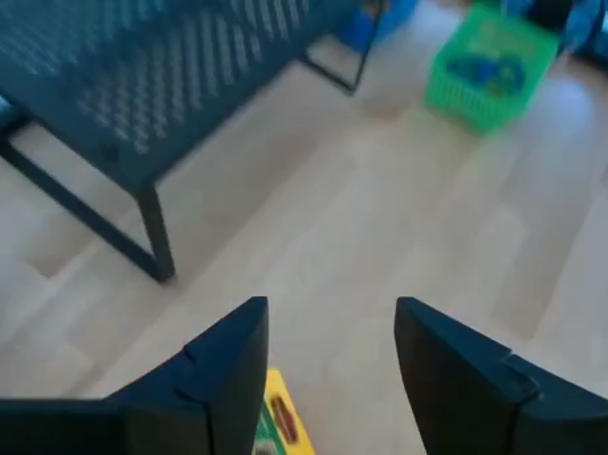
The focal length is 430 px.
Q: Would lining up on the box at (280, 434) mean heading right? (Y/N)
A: N
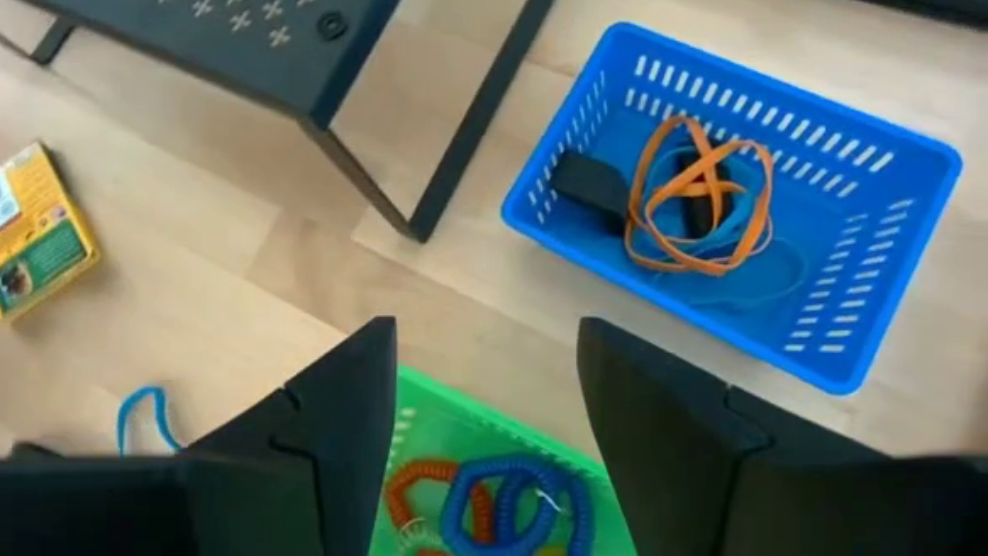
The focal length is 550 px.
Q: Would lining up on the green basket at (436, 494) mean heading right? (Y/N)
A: N
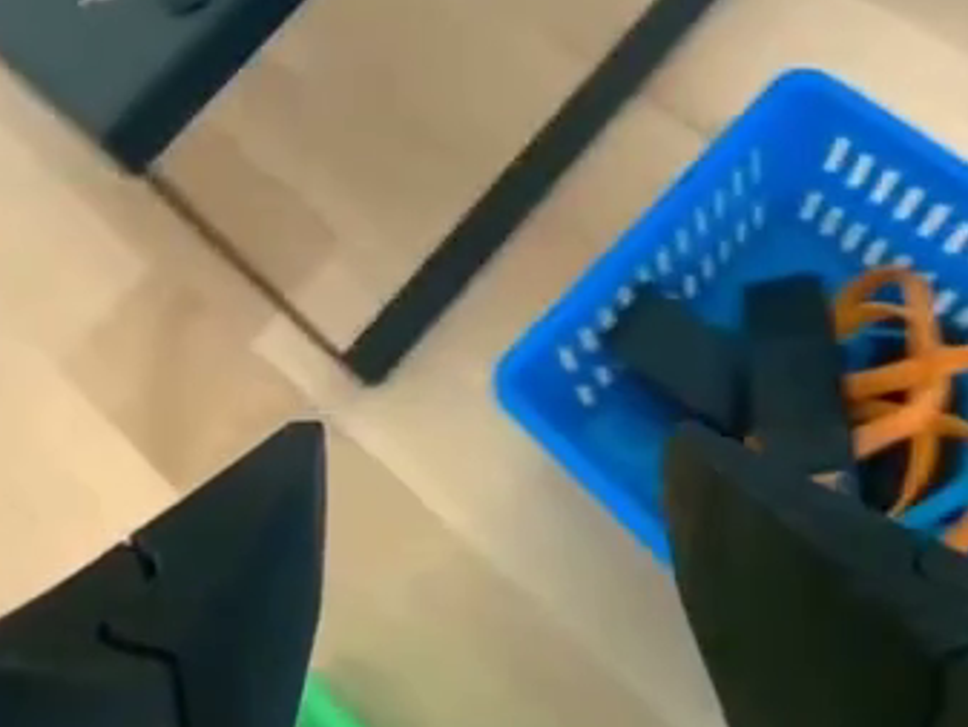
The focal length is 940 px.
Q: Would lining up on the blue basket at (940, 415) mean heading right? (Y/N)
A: Y
